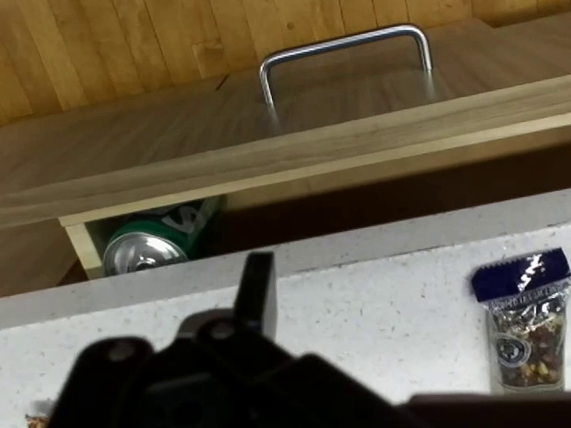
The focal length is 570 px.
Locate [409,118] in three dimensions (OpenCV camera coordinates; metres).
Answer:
(0.065, -0.050, 0.292)

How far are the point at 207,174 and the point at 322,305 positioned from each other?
95mm

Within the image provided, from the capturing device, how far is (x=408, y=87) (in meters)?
0.33

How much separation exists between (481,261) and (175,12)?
0.93 metres

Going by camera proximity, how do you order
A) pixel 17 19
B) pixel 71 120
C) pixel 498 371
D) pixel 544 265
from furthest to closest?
pixel 17 19 → pixel 71 120 → pixel 498 371 → pixel 544 265

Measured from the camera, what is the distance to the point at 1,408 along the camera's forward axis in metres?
0.34

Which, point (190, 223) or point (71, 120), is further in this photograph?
point (71, 120)

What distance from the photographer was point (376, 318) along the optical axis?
290mm

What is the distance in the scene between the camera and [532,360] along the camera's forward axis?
10.76 inches

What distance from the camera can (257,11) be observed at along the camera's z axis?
1044mm

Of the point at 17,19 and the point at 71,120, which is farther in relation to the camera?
the point at 17,19

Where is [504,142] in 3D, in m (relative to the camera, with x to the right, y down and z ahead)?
(0.158, -0.052, 0.402)

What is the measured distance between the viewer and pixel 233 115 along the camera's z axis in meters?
0.36

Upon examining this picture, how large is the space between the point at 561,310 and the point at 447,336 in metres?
0.06

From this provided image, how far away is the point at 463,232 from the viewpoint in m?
0.28

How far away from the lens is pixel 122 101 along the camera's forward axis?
3.530 feet

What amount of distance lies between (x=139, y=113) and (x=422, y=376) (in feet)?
0.91

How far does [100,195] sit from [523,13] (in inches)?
36.55

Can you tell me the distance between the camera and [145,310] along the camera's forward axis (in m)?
0.30

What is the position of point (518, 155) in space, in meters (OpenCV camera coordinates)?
(0.169, -0.043, 0.404)

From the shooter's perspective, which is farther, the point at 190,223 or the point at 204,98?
the point at 204,98

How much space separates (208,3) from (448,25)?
436mm

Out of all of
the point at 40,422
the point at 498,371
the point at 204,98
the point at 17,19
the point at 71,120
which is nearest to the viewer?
the point at 498,371
